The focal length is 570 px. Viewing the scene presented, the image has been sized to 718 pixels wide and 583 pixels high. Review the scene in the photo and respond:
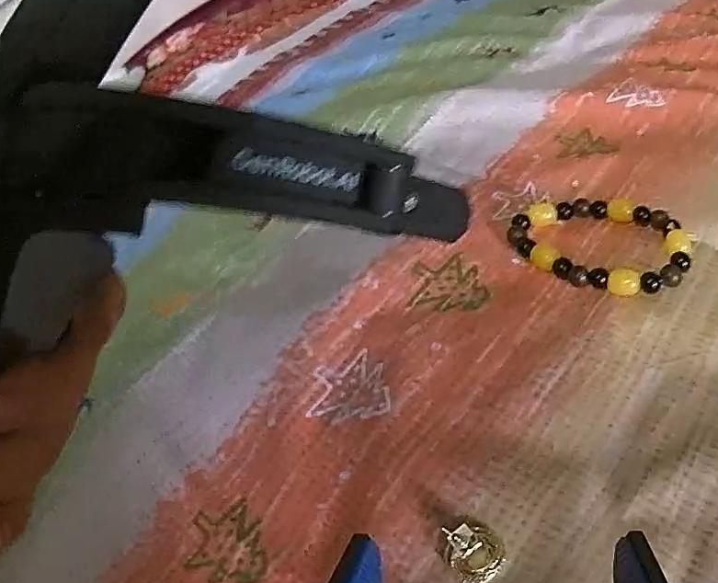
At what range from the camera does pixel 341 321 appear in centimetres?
26.7

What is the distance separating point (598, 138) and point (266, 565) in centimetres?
29.2

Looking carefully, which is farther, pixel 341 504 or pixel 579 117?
pixel 579 117

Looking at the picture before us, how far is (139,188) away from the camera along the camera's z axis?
0.306 feet

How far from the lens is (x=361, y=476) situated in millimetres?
207

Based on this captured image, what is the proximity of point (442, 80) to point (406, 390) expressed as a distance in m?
0.288

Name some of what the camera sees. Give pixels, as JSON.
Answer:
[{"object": "small gold ring", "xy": [473, 553]}]

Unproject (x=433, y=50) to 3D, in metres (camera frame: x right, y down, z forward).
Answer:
(0.054, -0.219, 0.475)

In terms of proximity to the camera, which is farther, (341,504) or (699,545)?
(341,504)

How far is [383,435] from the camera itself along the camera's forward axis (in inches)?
8.52

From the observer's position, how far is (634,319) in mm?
216

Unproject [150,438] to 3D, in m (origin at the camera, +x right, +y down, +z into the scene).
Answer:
(-0.104, 0.064, 0.255)

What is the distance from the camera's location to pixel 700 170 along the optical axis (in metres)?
0.269

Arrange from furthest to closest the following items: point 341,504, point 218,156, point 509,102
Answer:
point 509,102
point 341,504
point 218,156

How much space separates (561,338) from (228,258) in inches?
8.01

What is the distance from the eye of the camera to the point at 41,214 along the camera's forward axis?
91mm

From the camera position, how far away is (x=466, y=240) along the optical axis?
11.17 inches

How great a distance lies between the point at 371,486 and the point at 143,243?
278 millimetres
